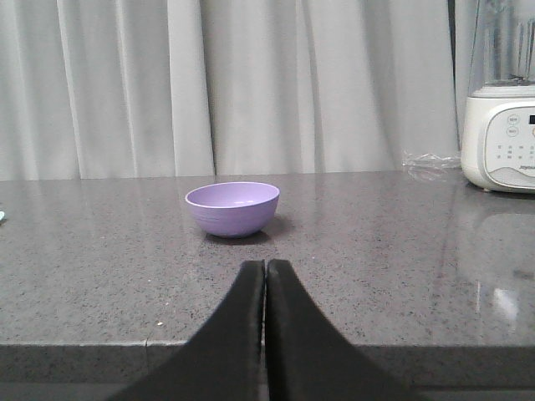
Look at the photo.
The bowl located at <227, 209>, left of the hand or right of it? left
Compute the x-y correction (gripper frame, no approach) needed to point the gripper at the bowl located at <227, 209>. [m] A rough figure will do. 0.04 meters left; 0.14 meters down
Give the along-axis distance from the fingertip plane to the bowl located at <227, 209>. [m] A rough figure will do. approximately 0.38 meters
